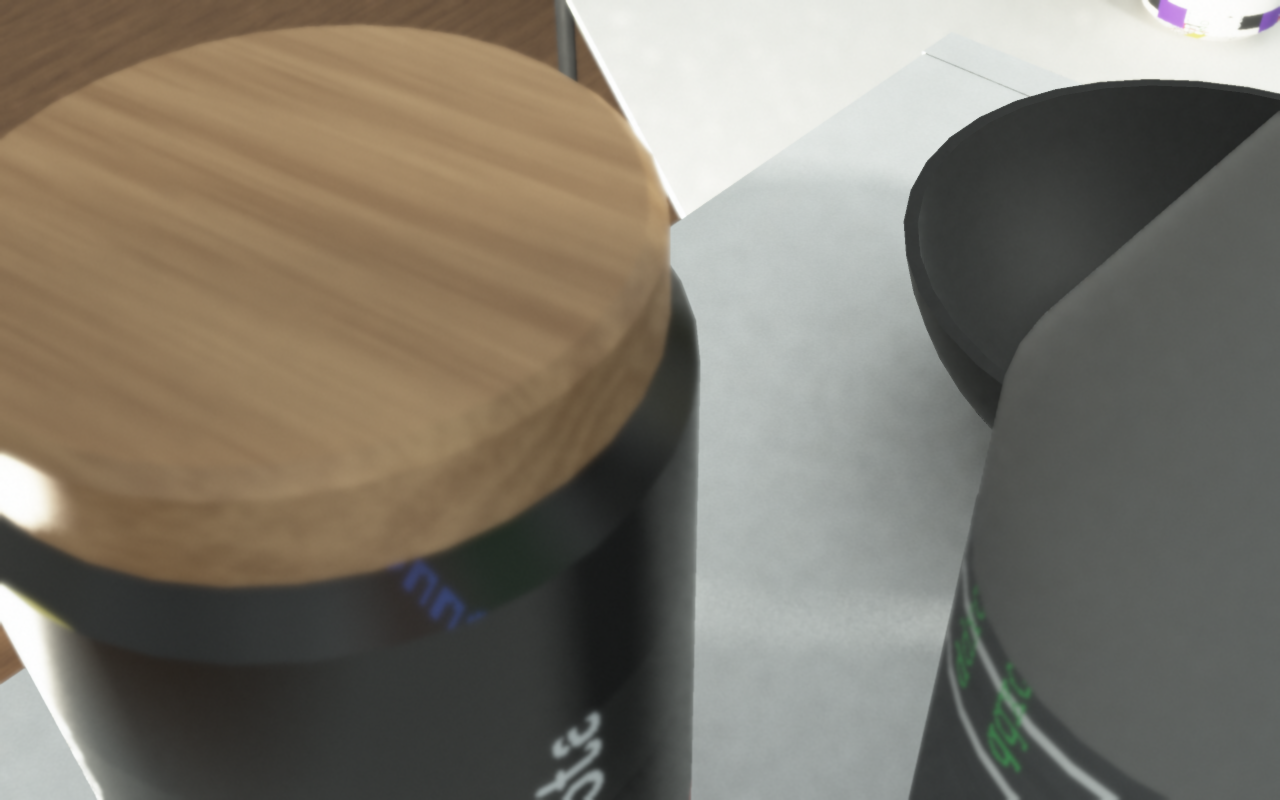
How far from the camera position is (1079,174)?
347 millimetres

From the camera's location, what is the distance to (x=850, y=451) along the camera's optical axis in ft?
1.05

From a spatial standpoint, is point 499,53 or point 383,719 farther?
point 499,53

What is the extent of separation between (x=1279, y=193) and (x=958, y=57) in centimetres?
34.2

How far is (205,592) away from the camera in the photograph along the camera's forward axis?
0.413 ft

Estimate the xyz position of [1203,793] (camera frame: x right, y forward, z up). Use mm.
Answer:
(51, 129, -36)

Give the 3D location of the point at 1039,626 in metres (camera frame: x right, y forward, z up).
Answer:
(0.038, 0.136, -0.022)

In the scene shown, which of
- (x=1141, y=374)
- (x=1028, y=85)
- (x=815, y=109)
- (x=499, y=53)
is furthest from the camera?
(x=815, y=109)

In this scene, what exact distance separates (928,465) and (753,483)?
4.0cm

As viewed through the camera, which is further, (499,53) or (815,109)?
(815,109)

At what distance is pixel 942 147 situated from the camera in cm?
32.3

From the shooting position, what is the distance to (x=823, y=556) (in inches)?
11.80

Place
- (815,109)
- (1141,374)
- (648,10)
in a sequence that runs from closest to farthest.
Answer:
(1141,374)
(815,109)
(648,10)

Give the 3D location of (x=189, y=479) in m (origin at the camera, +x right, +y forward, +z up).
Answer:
(-0.037, 0.115, -0.006)

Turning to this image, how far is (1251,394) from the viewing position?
115 millimetres

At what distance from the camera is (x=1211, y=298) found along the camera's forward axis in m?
0.12

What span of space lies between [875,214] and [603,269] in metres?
0.26

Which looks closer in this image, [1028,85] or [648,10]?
[1028,85]

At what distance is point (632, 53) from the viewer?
70.2 cm

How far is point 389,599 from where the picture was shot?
12.7 cm

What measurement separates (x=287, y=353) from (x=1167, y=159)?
28.0 centimetres

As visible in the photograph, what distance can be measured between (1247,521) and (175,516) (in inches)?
3.47

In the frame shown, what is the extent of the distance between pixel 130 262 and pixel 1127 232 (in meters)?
0.28
